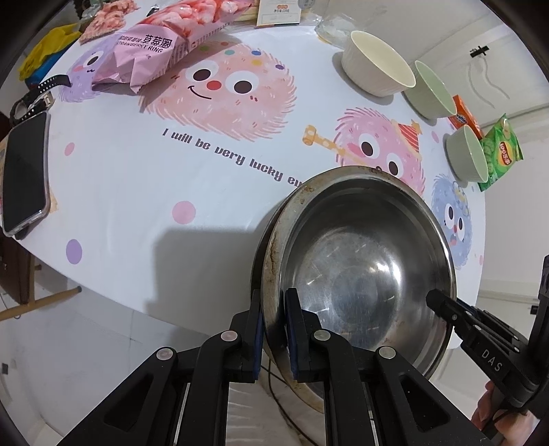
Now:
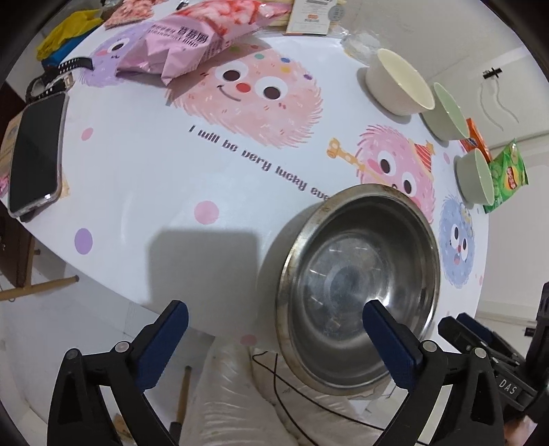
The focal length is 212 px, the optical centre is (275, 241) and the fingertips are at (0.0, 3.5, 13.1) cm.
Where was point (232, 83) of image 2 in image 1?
[202, 82]
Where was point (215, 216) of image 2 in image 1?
[192, 215]
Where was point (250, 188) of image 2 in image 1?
[225, 184]
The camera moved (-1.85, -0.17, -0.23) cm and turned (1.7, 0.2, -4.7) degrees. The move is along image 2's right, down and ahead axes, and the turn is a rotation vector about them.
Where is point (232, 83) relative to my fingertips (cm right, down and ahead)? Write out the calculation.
Same point in image 1: (202, 82)
Lens distortion: too large to triangulate
Estimated depth ≈ 17.8 cm
Right of the camera ≈ -4.7 cm
Down from the camera ≈ -17.1 cm
From the fingertips = (right, down, depth) - fingertips = (-4.7, -17.1, 17.8) - (0.0, 3.5, 13.1) = (-4.7, -20.6, 4.7) cm
Between the fingers? no
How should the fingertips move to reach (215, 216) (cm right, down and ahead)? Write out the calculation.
Same point in image 1: (192, 215)
Lens distortion: too large to triangulate
Estimated depth ≈ 17.2 cm
Right of the camera ≈ -5.1 cm
Down from the camera ≈ -2.1 cm
From the fingertips = (right, down, depth) - fingertips = (-5.1, -2.1, 17.2) - (0.0, 3.5, 13.1) = (-5.1, -5.6, 4.1) cm
Between the fingers? no
